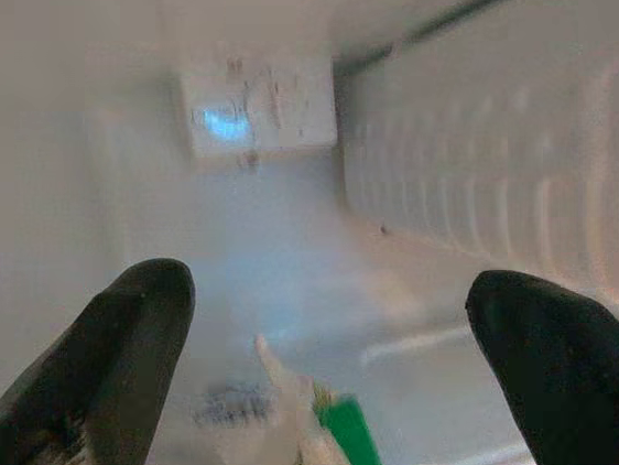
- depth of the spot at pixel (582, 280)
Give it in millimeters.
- It's roughly 116mm from the lens.
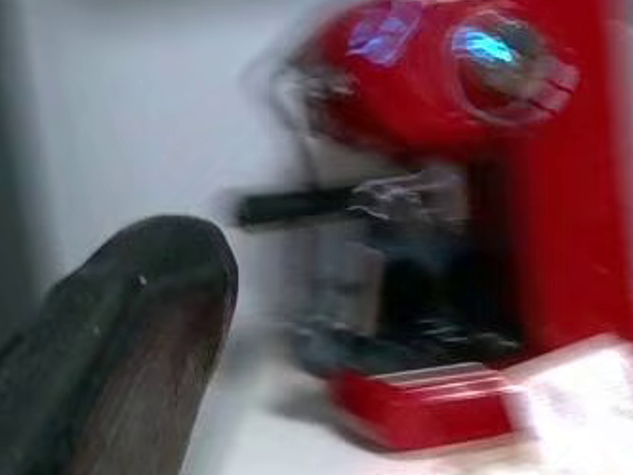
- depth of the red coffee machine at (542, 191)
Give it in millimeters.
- It's roughly 439mm from the lens.
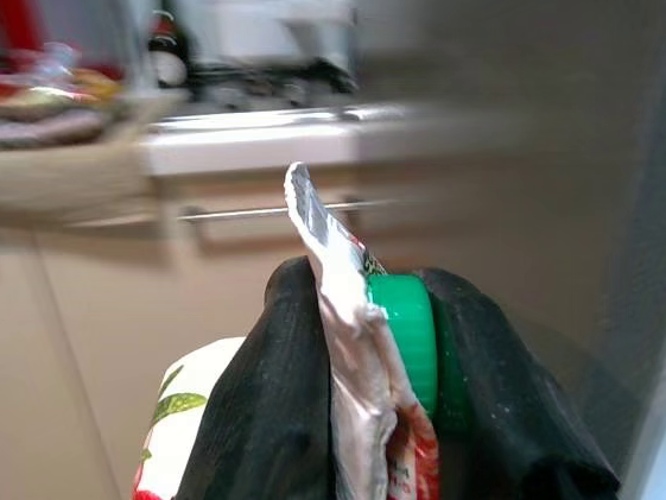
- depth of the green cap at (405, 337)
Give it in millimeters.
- It's roughly 72mm from the lens.
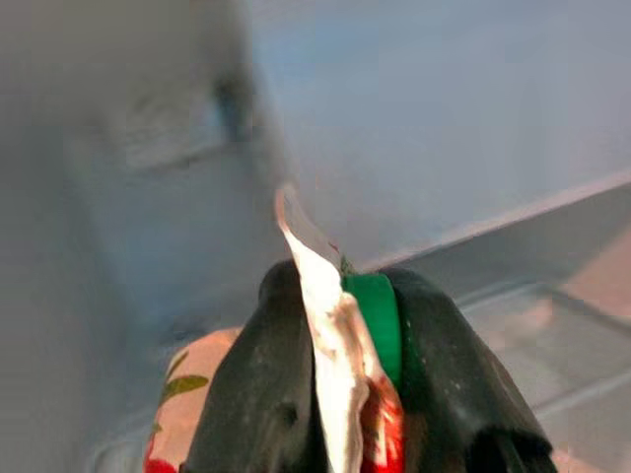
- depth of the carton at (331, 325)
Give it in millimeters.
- It's roughly 61mm from the lens.
